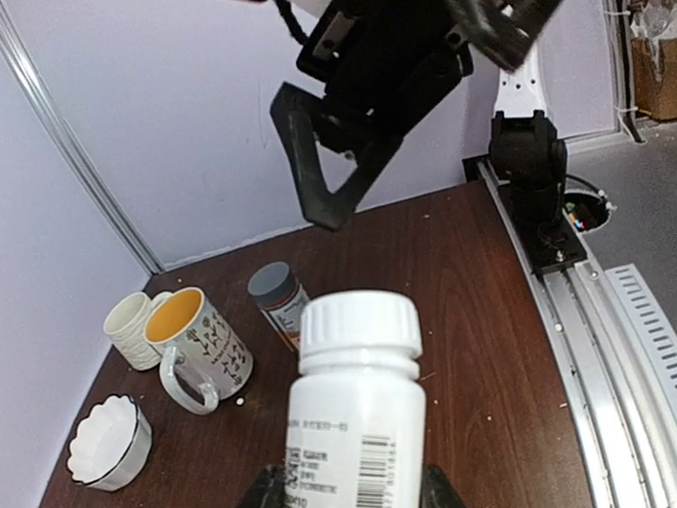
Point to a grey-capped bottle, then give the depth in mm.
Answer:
(277, 299), 415 mm

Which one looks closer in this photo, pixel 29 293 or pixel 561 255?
pixel 561 255

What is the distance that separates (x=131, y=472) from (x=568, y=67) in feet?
2.848

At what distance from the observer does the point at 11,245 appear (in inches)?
21.44

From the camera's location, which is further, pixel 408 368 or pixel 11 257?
pixel 11 257

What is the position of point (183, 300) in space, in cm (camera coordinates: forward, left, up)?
(46.1, 18.8, -5.5)

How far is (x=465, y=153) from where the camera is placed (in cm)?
65.9

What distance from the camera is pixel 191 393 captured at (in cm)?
48.9

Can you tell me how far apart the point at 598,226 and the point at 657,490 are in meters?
0.330

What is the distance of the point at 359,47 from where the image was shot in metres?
0.167

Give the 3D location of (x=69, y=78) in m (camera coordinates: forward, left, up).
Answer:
(0.628, 0.531, 0.355)

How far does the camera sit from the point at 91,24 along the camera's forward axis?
56.3 centimetres

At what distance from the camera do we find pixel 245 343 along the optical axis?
52.9cm

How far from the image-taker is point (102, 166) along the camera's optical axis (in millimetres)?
749

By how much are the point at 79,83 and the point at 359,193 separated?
0.763 m

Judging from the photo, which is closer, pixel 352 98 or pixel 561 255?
pixel 352 98

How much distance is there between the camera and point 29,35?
56.6 centimetres

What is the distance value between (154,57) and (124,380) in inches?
21.71
